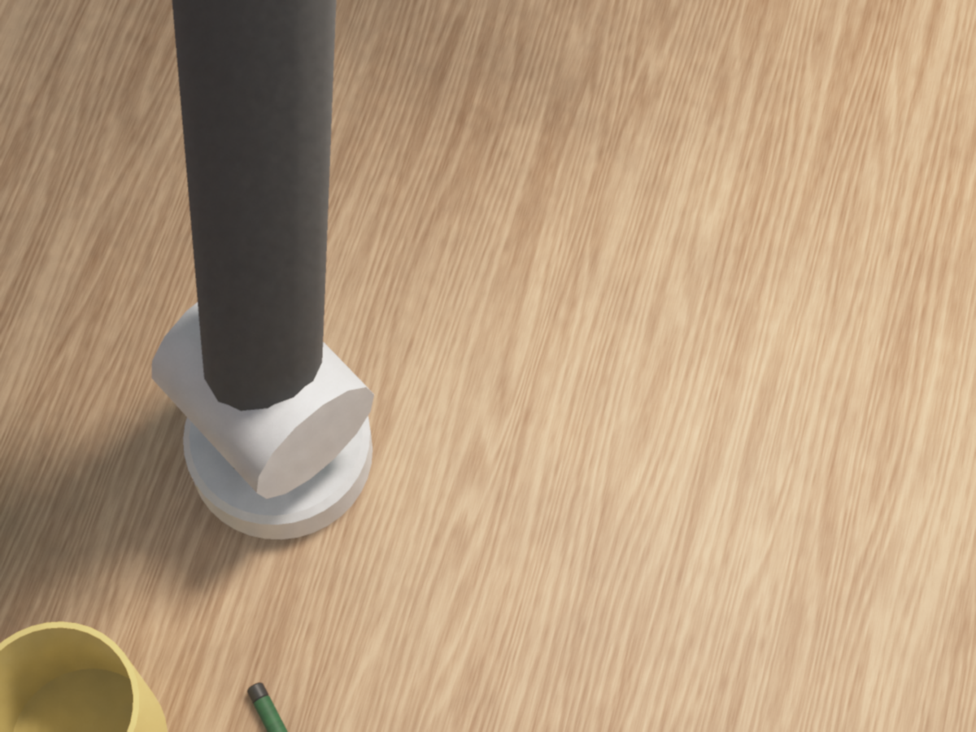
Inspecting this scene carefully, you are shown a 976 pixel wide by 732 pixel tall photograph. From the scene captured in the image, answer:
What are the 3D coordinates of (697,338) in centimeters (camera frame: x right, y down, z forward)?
(12.6, -1.6, 109.6)

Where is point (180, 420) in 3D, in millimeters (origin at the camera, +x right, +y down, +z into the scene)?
(-182, 32, 1073)

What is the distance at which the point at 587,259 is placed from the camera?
1.12m

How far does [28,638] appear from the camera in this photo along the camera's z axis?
3.069 feet

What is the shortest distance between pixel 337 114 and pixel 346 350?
16.4cm

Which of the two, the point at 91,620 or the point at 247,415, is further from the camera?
the point at 91,620

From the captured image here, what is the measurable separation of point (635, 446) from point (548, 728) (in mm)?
175

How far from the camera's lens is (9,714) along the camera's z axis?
0.98 m

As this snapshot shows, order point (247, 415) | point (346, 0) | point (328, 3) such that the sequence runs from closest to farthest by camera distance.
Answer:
1. point (328, 3)
2. point (247, 415)
3. point (346, 0)

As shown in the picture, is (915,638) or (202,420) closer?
(202,420)

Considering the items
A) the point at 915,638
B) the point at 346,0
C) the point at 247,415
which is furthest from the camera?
the point at 346,0

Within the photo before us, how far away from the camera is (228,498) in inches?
40.04

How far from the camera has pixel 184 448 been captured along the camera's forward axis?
1033 millimetres

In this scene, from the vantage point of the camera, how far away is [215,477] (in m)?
1.02

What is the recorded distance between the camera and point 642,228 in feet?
3.69

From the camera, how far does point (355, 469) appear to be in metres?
1.02

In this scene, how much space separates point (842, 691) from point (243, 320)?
0.41 meters

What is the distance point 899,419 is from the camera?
1.08m

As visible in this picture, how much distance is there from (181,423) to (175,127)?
202 millimetres

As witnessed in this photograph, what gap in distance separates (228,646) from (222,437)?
14.5 cm

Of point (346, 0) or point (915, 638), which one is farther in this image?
point (346, 0)

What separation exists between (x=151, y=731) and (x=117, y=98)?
0.42 m

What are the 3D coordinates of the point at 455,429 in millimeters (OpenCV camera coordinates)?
(-19, 37, 1072)
